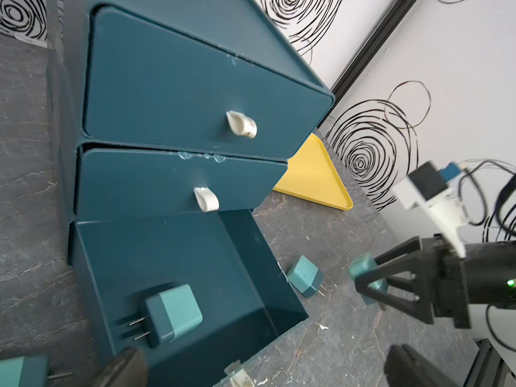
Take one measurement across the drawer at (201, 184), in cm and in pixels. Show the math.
Physical size ≈ 18.0 cm
Edge pixels: (77, 184), (275, 184)
Size in the image = 275 − 77 = 198 px
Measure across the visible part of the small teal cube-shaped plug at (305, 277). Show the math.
Physical size ≈ 4.7 cm
Edge pixels: (293, 266), (318, 288)
Size in the image = √((318 − 293)² + (288 − 266)²) = 33 px
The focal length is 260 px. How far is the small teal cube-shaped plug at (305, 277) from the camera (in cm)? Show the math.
Depth = focal length × physical size ÷ size in the image = 260 × 4.7 ÷ 33 = 37.0 cm
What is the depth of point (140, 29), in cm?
12.5
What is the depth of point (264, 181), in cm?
27.9
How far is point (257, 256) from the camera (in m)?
0.33
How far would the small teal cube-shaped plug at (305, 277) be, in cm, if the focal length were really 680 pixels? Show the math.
Depth = focal length × physical size ÷ size in the image = 680 × 4.7 ÷ 33 = 96.8 cm
